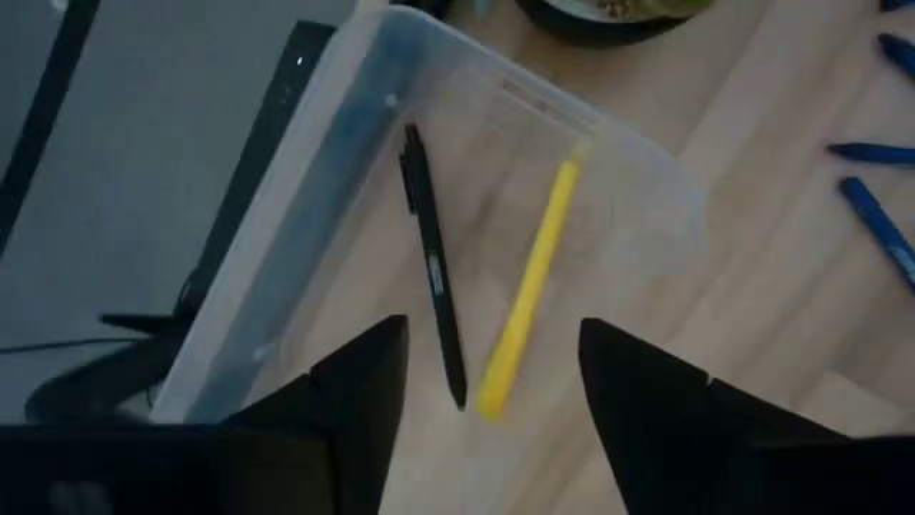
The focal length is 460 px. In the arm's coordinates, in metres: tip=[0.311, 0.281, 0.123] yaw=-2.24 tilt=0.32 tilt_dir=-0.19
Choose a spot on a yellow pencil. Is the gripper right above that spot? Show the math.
Yellow pencil: pixel (529, 286)
Where the gripper would land: (519, 286)
Error right in the picture ≈ 0.005 m
Error up in the picture ≈ 0.000 m
Picture right, in the arm's axes = (cos(yaw), sin(yaw)) = (cos(-2.24), sin(-2.24)) = (-0.620, -0.784)
Picture up, in the arm's axes = (-sin(yaw), cos(yaw)) = (0.784, -0.620)
Move = error right × picture right + error up × picture up = 0.005 × (-0.620, -0.784) + 0.000 × (0.784, -0.620) = (-0.003, -0.004) m
Target = tip + move = (0.311, 0.281) + (-0.003, -0.004) = (0.308, 0.277) m
Distance to move = √((-0.003)² + (-0.004)²) = 0.005 m
Lined up (within 0.02 m)? 0.005 < 0.02, so yes
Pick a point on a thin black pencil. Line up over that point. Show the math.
Thin black pencil: pixel (433, 286)
Where the gripper would land: (519, 286)
Error right in the picture ≈ -0.043 m
Error up in the picture ≈ -0.001 m
Picture right, in the arm's axes = (cos(yaw), sin(yaw)) = (cos(-2.24), sin(-2.24)) = (-0.620, -0.784)
Picture up, in the arm's axes = (-sin(yaw), cos(yaw)) = (0.784, -0.620)
Move = error right × picture right + error up × picture up = -0.043 × (-0.620, -0.784) + (-0.001) × (0.784, -0.620) = (0.026, 0.034) m
Target = tip + move = (0.311, 0.281) + (0.026, 0.034) = (0.337, 0.315) m
Distance to move = √(0.026² + 0.034²) = 0.043 m
Lined up before moving (within 0.02 m)? 0.043 ≥ 0.02, so no
